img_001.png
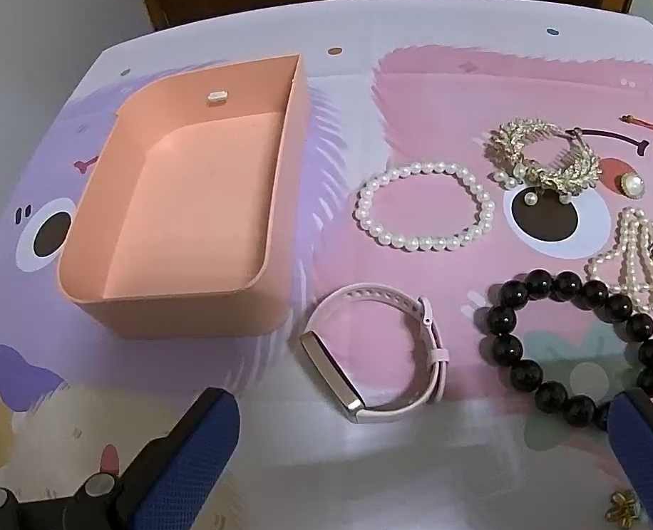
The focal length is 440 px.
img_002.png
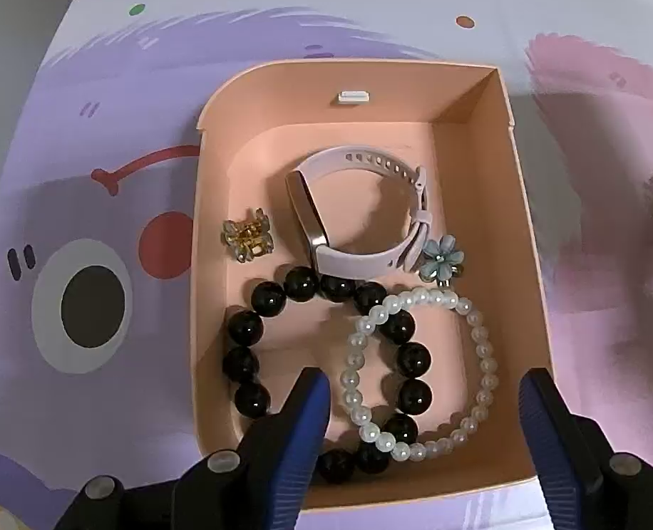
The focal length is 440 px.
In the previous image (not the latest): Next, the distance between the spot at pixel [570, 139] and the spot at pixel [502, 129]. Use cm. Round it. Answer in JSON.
{"value_cm": 5}
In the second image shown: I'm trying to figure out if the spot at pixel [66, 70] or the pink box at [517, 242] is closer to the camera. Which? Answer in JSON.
{"value": "pink box at [517, 242]"}
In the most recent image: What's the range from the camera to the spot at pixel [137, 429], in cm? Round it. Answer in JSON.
{"value_cm": 18}
